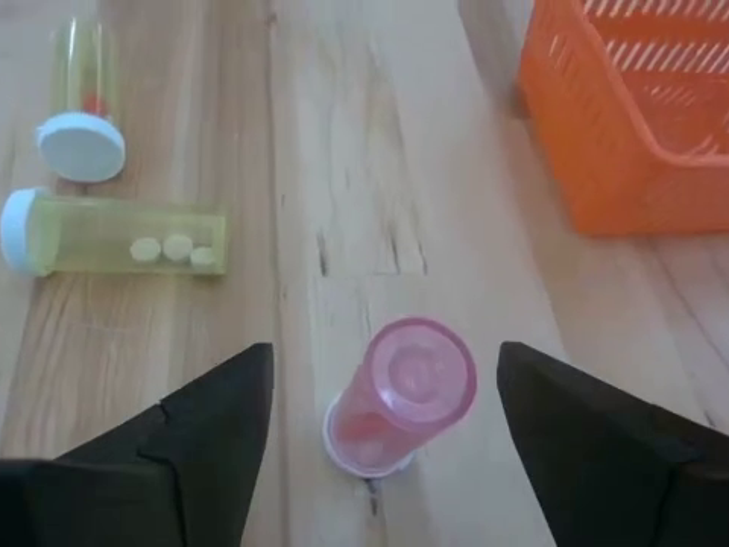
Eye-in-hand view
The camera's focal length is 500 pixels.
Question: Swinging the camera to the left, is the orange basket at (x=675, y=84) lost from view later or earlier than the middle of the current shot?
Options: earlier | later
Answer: earlier

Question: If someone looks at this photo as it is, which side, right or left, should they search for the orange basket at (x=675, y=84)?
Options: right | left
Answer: right

